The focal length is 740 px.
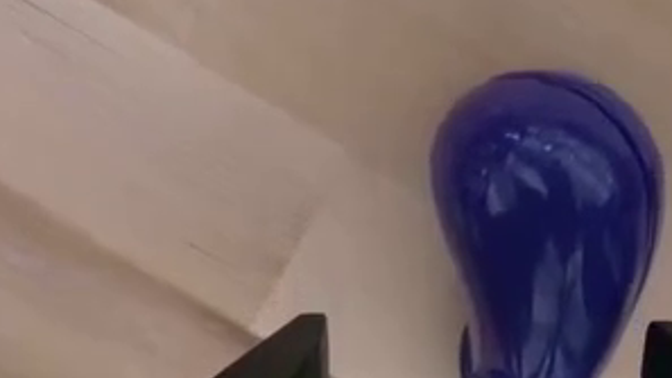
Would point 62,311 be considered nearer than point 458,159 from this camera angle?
No

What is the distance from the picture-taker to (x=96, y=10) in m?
0.138

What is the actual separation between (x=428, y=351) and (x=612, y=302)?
0.052 meters

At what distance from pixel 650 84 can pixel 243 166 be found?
76mm

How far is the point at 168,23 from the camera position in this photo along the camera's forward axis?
0.448 feet

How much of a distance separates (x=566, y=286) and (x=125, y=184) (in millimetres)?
88

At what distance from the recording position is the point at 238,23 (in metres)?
0.134

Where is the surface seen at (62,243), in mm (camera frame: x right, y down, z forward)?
(-56, 11, 158)

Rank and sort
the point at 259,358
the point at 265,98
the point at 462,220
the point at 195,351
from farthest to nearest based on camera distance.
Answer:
the point at 195,351, the point at 265,98, the point at 462,220, the point at 259,358

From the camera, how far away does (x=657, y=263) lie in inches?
5.37

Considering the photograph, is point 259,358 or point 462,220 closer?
point 259,358

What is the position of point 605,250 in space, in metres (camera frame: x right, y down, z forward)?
(0.040, 0.009, 0.106)

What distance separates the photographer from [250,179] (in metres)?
0.145

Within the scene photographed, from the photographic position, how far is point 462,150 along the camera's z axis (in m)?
0.108

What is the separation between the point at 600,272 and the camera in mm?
107

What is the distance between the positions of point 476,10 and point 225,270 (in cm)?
7.2

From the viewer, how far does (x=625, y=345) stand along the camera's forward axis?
14.5 centimetres

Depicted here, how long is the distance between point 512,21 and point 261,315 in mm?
78

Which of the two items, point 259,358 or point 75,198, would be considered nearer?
point 259,358

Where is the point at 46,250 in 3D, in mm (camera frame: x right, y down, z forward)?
(-60, 13, 160)

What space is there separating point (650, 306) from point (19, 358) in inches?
5.44

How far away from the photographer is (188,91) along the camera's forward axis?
0.141 meters

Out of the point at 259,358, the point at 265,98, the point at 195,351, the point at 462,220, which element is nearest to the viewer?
the point at 259,358
